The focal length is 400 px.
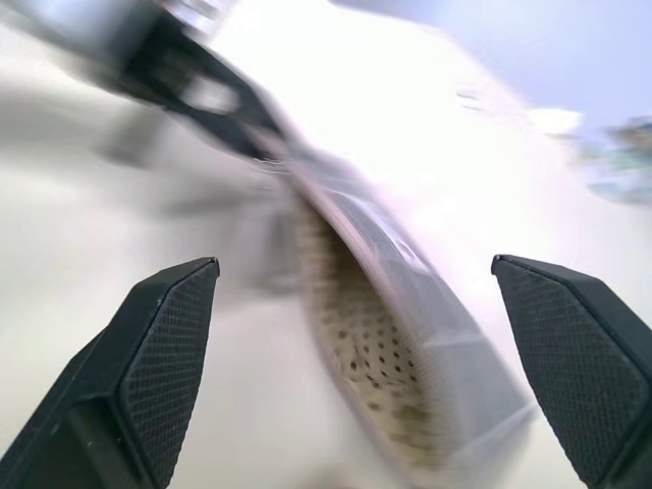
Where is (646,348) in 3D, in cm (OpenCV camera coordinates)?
(5.0, 1.6, 6.1)

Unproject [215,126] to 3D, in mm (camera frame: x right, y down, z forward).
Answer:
(-55, -61, 208)

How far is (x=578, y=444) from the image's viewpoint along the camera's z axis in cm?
7.0

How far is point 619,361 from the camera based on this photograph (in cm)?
6.0

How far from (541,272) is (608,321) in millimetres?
19

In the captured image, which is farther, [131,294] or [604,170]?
[604,170]

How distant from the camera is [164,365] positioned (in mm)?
69

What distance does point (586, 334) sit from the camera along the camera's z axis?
0.222 feet

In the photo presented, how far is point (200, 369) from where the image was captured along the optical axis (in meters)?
0.086

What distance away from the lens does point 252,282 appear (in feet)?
0.733

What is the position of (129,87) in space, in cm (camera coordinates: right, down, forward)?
(-8.7, -7.2, 18.2)

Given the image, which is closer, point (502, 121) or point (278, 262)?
point (278, 262)

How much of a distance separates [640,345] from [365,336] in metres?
0.166

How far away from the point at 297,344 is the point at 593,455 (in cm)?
15.3

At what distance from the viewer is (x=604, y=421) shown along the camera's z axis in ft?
0.208

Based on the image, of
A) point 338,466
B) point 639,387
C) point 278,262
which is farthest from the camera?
point 278,262

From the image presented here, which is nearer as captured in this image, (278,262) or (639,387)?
(639,387)

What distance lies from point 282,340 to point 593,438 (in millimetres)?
155

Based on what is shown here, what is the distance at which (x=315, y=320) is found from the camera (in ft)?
0.723

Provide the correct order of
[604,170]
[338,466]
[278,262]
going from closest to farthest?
[338,466]
[278,262]
[604,170]

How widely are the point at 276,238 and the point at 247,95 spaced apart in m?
0.087

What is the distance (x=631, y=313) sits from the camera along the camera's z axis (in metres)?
0.068

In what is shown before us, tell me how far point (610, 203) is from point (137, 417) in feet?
1.882
